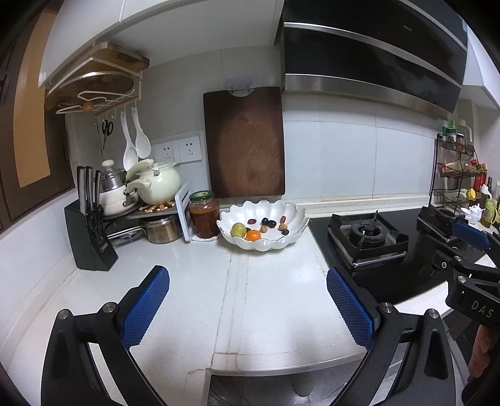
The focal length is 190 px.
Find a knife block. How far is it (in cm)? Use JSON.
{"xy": [89, 240], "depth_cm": 42.1}
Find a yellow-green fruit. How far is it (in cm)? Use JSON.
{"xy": [238, 229], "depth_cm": 59.1}
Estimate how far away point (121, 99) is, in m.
0.48
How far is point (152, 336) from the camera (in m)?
0.29
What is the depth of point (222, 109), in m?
0.58
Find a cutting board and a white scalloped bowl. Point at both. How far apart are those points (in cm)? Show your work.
Cutting board: pixel (245, 144), depth ≈ 62.9 cm
White scalloped bowl: pixel (297, 215), depth ≈ 63.4 cm
Difference across the image ≈ 29.9 cm
Depth difference = 63.4 − 62.9 = 0.5 cm
Distance = √(difference across the image² + depth difference²) = √(29.9² + 0.5²) = 29.9 cm
